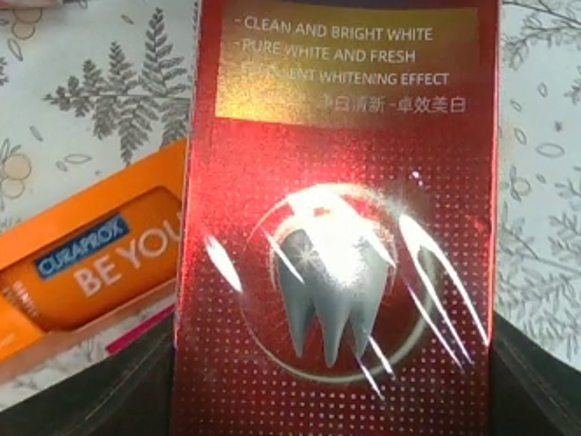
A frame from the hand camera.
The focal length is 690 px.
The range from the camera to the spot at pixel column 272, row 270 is 11.7 cm.
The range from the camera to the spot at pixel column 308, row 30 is 12.4 cm.
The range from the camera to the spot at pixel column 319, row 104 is 12.1 cm.
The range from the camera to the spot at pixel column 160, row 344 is 11.6 cm.
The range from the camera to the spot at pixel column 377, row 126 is 12.0 cm.
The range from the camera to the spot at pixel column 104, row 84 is 26.3 cm.
